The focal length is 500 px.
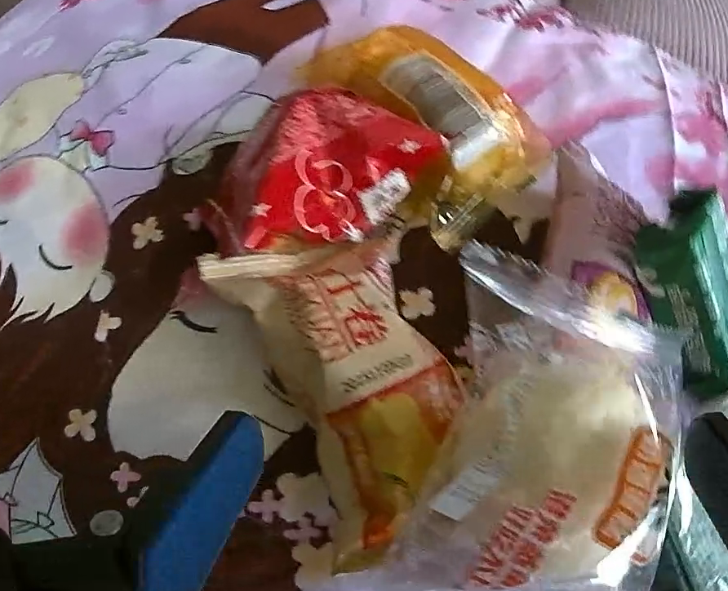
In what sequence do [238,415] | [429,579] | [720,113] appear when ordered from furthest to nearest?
[720,113] > [238,415] > [429,579]

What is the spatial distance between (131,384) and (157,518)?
3.69 inches

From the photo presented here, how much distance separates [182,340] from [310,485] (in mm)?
65

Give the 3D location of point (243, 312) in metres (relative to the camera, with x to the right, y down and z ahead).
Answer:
(-0.042, 0.006, 0.172)

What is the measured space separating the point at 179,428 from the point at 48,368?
0.190 feet

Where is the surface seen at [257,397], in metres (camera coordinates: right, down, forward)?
(-0.035, 0.033, 0.159)

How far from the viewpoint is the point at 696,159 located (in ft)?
0.732

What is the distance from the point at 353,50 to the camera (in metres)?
0.185

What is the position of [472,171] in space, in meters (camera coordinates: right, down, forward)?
(0.038, -0.044, 0.169)

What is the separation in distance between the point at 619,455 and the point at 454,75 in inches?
5.57

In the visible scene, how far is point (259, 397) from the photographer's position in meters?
0.159

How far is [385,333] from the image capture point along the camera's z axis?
129 mm

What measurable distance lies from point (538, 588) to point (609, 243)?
113 mm

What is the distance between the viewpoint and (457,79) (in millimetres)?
169

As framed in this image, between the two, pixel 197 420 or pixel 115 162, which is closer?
pixel 197 420

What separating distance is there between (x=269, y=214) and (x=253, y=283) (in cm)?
2.0

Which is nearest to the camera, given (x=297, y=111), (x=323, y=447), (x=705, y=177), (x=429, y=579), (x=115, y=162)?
(x=429, y=579)

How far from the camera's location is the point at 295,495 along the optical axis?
14.4cm

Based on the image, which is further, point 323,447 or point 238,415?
point 323,447

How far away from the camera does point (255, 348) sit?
0.166 m

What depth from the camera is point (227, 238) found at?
14.8 cm

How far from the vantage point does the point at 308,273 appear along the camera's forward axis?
13.6 cm

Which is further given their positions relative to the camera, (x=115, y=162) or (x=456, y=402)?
(x=115, y=162)
